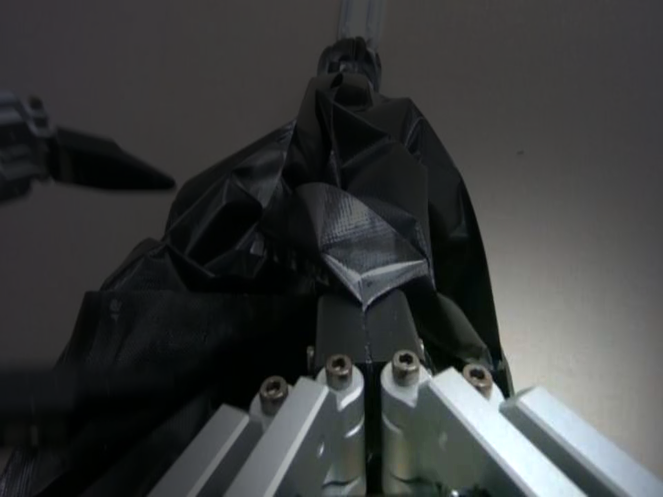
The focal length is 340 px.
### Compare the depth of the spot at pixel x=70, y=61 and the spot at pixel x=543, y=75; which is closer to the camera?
The spot at pixel x=543, y=75 is closer to the camera.

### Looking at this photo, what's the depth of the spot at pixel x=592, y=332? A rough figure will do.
About 0.29 meters from the camera.

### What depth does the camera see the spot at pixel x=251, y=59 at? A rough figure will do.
I'd say 0.37 meters.

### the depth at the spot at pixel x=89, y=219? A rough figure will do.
About 0.40 meters from the camera.

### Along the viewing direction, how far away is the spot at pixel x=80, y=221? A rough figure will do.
Roughly 0.40 meters.

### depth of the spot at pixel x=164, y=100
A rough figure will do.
0.39 meters.

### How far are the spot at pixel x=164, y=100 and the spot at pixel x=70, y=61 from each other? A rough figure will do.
Just about 0.15 meters.

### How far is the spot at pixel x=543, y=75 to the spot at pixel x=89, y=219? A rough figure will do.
Just about 0.50 meters.

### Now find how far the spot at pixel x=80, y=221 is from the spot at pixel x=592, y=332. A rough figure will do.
Straight line: 0.54 meters.

